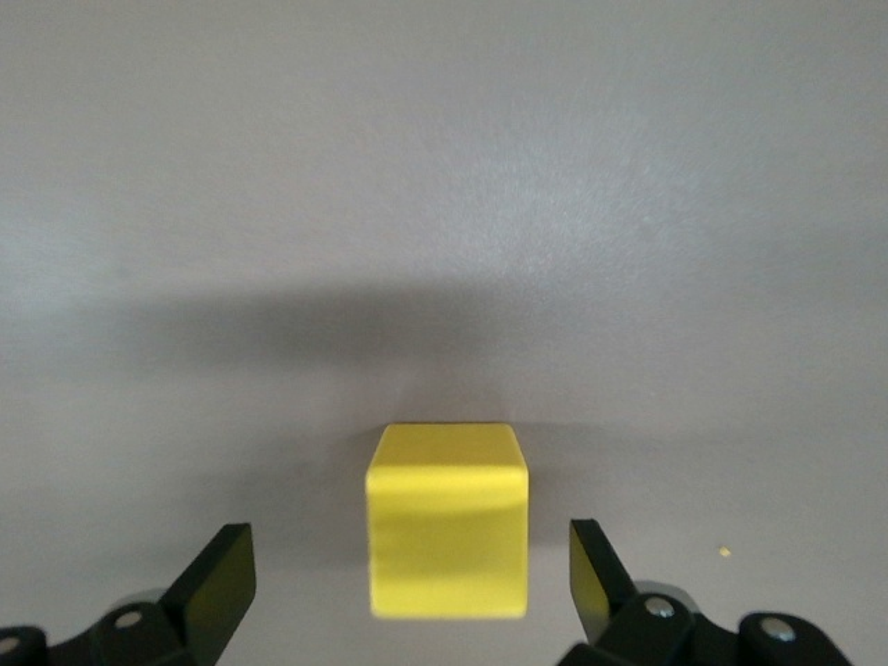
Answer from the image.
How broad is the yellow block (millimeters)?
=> Somewhere near 47 millimetres.
